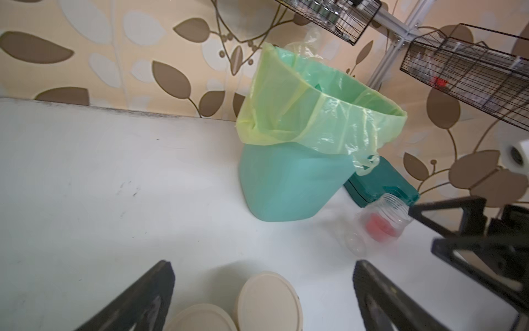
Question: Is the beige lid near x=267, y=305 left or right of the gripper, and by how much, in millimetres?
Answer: 4 right

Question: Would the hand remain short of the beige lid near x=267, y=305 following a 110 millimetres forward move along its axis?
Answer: no

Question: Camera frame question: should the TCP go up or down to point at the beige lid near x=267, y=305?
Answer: down

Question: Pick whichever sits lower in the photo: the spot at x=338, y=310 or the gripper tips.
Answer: the spot at x=338, y=310

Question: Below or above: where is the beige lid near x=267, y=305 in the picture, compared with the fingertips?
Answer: below

